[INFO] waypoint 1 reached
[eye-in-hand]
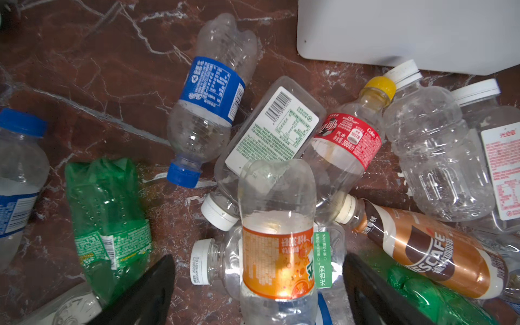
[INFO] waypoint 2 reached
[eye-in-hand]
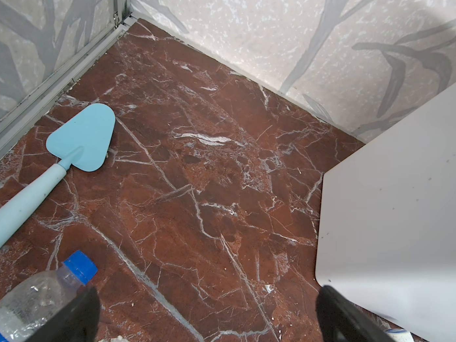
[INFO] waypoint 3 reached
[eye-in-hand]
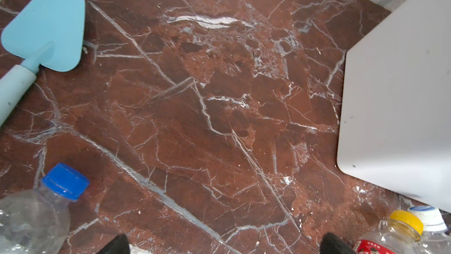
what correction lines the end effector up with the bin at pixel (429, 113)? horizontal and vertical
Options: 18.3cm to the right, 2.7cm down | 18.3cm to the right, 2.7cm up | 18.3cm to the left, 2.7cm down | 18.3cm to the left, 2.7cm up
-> 18.3cm to the right, 2.7cm up
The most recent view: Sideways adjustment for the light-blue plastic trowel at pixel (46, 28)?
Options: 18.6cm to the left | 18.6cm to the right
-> 18.6cm to the left
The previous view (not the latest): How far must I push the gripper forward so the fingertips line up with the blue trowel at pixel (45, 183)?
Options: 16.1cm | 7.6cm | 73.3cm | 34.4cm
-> 16.1cm
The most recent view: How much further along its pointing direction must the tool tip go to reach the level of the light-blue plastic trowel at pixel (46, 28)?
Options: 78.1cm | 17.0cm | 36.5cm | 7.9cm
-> 17.0cm
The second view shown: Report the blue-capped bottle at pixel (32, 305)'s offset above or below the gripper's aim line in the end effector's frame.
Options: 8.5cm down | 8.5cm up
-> 8.5cm down
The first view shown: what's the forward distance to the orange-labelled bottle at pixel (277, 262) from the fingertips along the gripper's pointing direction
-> 1.9cm
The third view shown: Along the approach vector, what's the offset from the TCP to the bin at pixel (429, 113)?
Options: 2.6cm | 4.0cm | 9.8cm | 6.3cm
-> 9.8cm
